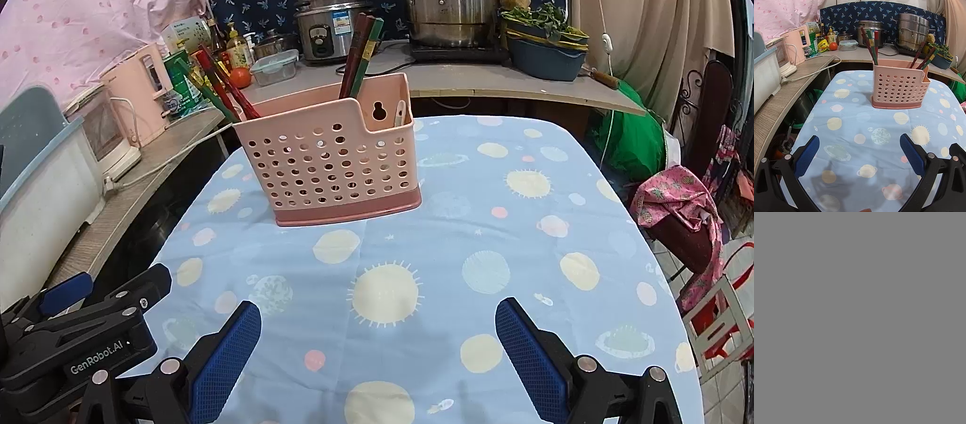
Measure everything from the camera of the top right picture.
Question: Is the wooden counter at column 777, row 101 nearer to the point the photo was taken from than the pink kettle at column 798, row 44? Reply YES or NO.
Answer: YES

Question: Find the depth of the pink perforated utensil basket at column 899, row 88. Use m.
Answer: Roughly 0.266 m

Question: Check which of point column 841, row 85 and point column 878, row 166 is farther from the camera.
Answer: Point column 841, row 85

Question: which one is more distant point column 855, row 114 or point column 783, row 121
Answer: Point column 783, row 121

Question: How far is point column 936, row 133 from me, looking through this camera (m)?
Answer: Roughly 0.236 m

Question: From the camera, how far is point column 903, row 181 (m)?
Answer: Roughly 0.163 m

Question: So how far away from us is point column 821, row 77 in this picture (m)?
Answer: Roughly 0.627 m

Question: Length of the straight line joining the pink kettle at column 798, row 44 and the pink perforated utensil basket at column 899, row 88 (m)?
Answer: Roughly 0.617 m

